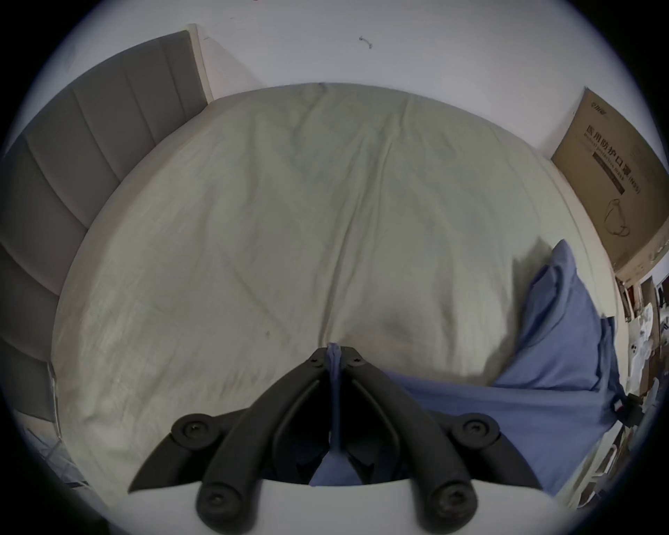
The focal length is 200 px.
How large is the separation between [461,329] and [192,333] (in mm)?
208

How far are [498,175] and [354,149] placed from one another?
0.828 ft

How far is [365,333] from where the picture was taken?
0.129 m

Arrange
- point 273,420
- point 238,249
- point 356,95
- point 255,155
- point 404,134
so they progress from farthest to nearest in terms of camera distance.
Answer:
point 356,95 > point 404,134 > point 255,155 > point 238,249 > point 273,420

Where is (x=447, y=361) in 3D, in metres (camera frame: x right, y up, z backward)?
(0.081, -0.068, -0.119)

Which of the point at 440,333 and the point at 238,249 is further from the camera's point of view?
the point at 238,249

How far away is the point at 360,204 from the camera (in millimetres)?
182

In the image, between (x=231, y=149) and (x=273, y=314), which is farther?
(x=231, y=149)

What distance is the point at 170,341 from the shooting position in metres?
0.118

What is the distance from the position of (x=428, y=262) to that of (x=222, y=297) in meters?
0.168

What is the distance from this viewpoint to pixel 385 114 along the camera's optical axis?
30.7 centimetres

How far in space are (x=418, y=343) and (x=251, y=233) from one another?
0.531 ft

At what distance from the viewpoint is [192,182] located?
0.677 feet

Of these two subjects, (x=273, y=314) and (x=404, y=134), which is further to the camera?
(x=404, y=134)

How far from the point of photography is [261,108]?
1.097 feet

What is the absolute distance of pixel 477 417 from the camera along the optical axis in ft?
0.148

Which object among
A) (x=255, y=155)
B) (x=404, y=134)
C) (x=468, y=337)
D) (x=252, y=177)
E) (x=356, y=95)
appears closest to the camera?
(x=468, y=337)

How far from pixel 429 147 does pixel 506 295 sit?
9.49 inches

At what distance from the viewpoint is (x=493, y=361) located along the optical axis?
0.378 ft

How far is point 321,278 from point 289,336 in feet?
0.156

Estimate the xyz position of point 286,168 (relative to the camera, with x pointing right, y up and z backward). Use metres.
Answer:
(-0.055, 0.116, -0.207)

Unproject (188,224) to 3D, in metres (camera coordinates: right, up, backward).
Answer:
(-0.155, 0.046, -0.171)

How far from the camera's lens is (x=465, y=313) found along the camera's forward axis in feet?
0.441
